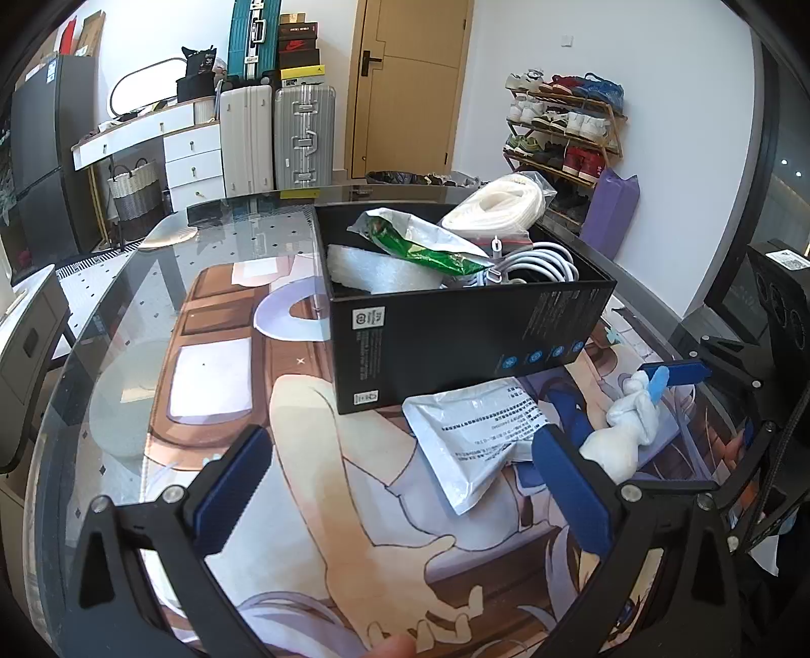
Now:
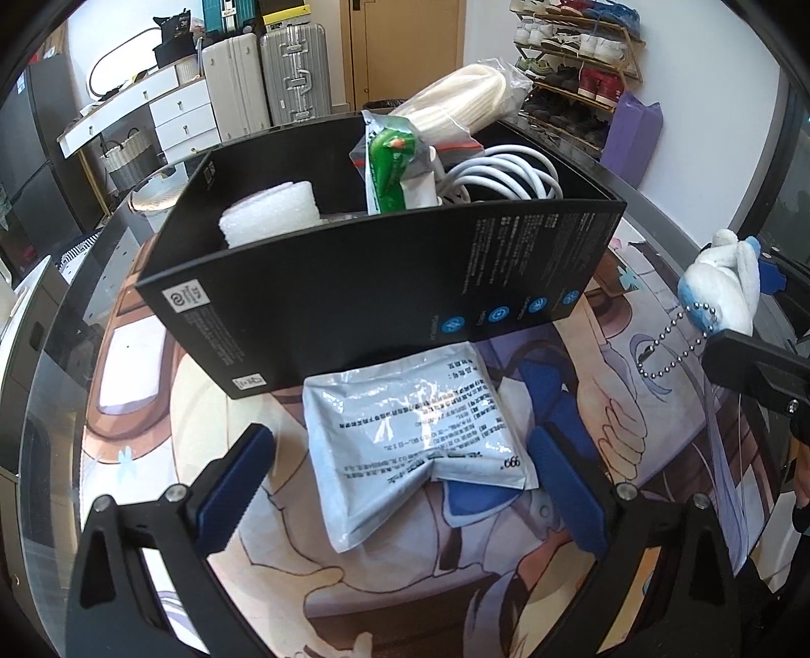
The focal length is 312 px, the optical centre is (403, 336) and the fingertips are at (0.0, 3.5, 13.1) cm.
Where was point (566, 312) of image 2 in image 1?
[573, 358]
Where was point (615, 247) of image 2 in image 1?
[602, 312]
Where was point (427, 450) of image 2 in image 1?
[503, 443]
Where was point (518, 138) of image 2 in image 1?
[545, 234]
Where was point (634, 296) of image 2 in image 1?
[617, 348]
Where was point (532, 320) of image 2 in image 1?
[553, 363]
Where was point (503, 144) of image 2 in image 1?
[543, 241]
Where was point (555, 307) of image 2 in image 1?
[568, 353]
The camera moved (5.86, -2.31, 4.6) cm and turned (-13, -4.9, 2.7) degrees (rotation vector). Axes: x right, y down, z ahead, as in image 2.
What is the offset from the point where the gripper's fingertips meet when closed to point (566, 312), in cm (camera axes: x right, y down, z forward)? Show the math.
Match in image 1: (573, 358)
Lens distortion: too large to triangulate
Depth ≈ 14.8 cm
Right of the camera ≈ 8.6 cm
Down from the camera ≈ -1.3 cm
From the fingertips = (right, down, depth) - fingertips = (8.6, -1.3, 14.8) - (0.0, 3.5, 13.1) = (8.6, -4.8, 1.7) cm
Would the fingertips close on that exact spot? no
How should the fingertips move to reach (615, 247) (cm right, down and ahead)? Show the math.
Match in image 1: (602, 312)
Lens distortion: noticeable, but triangulation still works here
Corrected for the turn = (602, 312) rotated by (13, 4.9, -2.7) degrees = (650, 223)
Parallax in x = 650 - 615 = 35 px
Pixels from centre = 650 - 403 = 247 px
Depth = (focal length * move right - pixels from centre * move ahead) / parallax = (312 * 5.86 - 247 * 4.6) / 35 = (1828.32 - 1136.2) / 35 = 692.12 / 35 = 19.8 cm
Right of the camera ≈ 16.9 cm
Down from the camera ≈ -7.1 cm
From the fingertips = (right, down, depth) - fingertips = (16.9, -7.1, 19.8) - (0.0, 3.5, 13.1) = (16.9, -10.6, 6.7) cm
Would the fingertips close on that exact spot? no
